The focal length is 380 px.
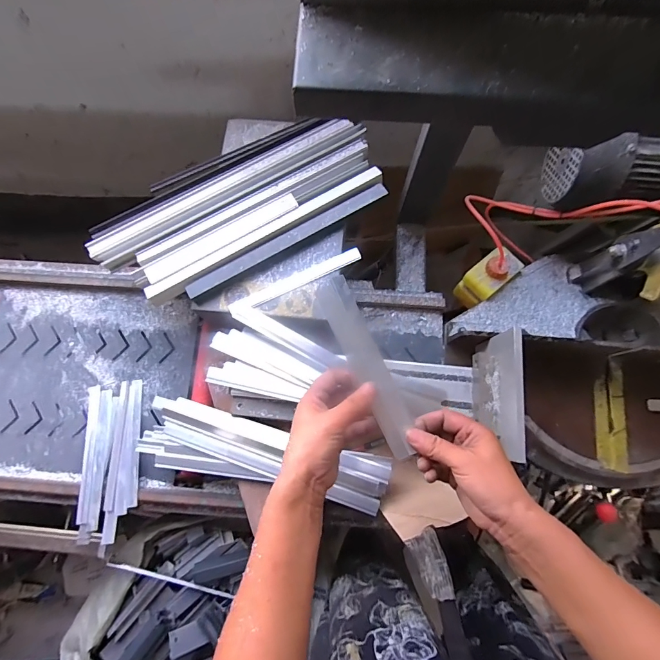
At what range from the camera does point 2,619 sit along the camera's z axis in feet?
3.764

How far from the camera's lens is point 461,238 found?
4.052 feet

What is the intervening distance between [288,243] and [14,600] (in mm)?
1444

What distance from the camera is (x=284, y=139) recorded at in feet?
2.163

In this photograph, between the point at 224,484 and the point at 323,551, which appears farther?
the point at 323,551

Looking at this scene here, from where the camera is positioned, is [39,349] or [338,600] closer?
[338,600]

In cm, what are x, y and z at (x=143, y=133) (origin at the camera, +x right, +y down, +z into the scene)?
(-49.3, -51.9, 100.5)

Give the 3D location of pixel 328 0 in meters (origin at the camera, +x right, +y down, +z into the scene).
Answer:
(-0.001, -0.216, 0.249)

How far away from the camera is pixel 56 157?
110.3 centimetres

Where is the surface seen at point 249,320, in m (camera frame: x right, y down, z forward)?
(-0.123, -0.015, 0.581)

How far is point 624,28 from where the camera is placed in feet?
0.808

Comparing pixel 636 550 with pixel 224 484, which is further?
pixel 636 550

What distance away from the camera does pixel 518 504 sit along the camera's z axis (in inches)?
13.05

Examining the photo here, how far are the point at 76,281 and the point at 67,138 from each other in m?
0.610

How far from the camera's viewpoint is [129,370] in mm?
685

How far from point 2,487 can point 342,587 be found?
1.892ft

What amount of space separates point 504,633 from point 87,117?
1323mm

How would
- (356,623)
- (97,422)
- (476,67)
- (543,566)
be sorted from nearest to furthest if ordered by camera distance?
(476,67)
(543,566)
(356,623)
(97,422)

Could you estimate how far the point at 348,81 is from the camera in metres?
0.238

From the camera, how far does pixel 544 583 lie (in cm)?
33.0

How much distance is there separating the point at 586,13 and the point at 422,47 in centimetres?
11.1

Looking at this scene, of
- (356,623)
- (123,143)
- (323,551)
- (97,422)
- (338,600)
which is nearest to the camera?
(356,623)

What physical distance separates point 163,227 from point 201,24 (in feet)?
1.327
